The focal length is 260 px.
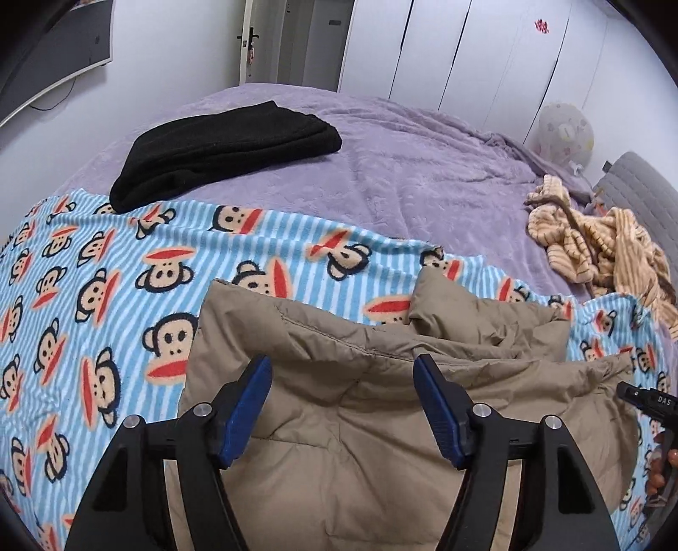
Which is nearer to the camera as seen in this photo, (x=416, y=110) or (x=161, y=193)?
(x=161, y=193)

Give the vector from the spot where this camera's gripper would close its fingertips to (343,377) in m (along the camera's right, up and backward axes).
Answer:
(0.002, -0.025, -0.042)

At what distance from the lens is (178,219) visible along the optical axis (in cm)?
31.0

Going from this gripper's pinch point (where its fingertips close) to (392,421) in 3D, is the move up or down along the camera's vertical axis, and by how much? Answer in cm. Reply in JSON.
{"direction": "down", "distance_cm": 6.3}

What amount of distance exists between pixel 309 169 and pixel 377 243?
0.235 m

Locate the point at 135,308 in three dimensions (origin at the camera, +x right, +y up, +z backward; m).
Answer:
(-0.224, -0.020, -0.219)

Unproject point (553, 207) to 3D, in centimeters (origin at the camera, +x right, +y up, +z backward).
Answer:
(52.2, 20.2, -46.4)

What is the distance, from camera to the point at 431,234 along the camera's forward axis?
0.402m

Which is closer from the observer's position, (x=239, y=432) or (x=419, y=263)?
(x=239, y=432)

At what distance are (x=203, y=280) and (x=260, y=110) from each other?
48.7 cm

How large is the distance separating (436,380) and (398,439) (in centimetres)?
10.5

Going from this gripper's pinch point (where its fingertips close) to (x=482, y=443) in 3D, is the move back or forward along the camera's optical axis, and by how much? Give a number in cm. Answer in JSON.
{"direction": "back", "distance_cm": 7.5}

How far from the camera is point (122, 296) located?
0.220 m

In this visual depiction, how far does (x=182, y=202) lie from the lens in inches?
12.24

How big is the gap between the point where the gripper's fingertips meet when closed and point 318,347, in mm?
36

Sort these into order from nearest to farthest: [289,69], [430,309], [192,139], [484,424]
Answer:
1. [484,424]
2. [430,309]
3. [192,139]
4. [289,69]

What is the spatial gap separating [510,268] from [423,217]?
0.189 metres

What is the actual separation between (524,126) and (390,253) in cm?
207.1

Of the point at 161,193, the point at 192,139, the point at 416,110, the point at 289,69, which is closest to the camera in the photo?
the point at 161,193

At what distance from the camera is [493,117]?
139.1 cm

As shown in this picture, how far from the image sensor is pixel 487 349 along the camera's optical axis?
0.214 meters

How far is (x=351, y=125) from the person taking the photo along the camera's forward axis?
650mm

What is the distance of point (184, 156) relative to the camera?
33.8cm

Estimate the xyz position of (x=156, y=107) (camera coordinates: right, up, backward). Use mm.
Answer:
(-1082, 1065, -956)

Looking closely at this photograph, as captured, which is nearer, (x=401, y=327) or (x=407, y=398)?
(x=407, y=398)

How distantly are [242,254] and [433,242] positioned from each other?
0.280 meters

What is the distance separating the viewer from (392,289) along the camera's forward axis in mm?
303
